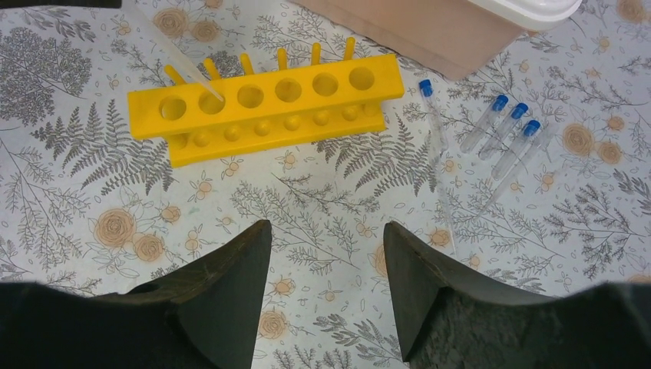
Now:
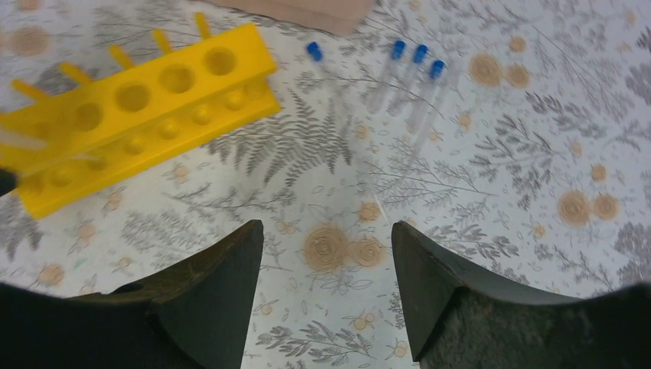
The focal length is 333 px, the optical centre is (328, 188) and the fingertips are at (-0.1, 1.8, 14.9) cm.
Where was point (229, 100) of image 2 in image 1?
[346, 111]
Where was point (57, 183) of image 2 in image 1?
[197, 143]
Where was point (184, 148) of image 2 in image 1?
[298, 141]
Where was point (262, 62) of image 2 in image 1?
[394, 87]
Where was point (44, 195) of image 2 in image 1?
[184, 150]
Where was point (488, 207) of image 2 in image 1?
[553, 265]
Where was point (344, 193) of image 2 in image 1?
[422, 215]
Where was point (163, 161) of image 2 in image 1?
[279, 146]
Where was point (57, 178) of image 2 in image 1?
[198, 139]
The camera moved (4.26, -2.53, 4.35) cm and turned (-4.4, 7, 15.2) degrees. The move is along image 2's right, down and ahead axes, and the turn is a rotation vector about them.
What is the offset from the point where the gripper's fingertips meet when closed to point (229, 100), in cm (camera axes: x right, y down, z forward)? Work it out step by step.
Match in image 1: (346, 111)
Lens distortion: small
With the camera's turn undone = (346, 111) rotated by (4.4, -7, -15.2) degrees = (281, 87)
Shift in x = 281 - 229 = 52 px
Pixels from centre = 281 - 328 = -47 px
Depth = (focal length * move right - pixels from centre * move ahead) / shift = (333 * 4.26 - (-47) * 4.35) / 52 = (1418.58 - (-204.45)) / 52 = 1623.03 / 52 = 31.2 cm
Right of the camera = (x - centre x) * depth / focal length = (229 - 328) * 31.2 / 333 = -9.3 cm
Down from the camera = (y - centre y) * depth / focal length = (100 - 188) * 31.2 / 333 = -8.2 cm
Offset = (right, down, depth) - fingertips = (-9.3, -8.2, 31.2) - (-0.1, 1.8, 14.9) = (-9.2, -10.0, 16.3) cm
Between the fingers? no
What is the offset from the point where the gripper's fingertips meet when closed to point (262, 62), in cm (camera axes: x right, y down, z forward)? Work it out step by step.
Match in image 1: (394, 87)
Lens distortion: small
With the camera's turn undone = (394, 87) rotated by (4.4, -7, -15.2) degrees = (322, 51)
Shift in x = 322 - 262 = 60 px
Pixels from centre = 322 - 328 = -6 px
Depth = (focal length * move right - pixels from centre * move ahead) / shift = (333 * 4.26 - (-6) * 4.35) / 60 = (1418.58 - (-26.1)) / 60 = 1444.68 / 60 = 24.1 cm
Right of the camera = (x - centre x) * depth / focal length = (262 - 328) * 24.1 / 333 = -4.8 cm
Down from the camera = (y - centre y) * depth / focal length = (62 - 188) * 24.1 / 333 = -9.1 cm
Offset = (right, down, depth) - fingertips = (-4.8, -9.1, 24.1) - (-0.1, 1.8, 14.9) = (-4.7, -10.9, 9.2) cm
Between the fingers? no
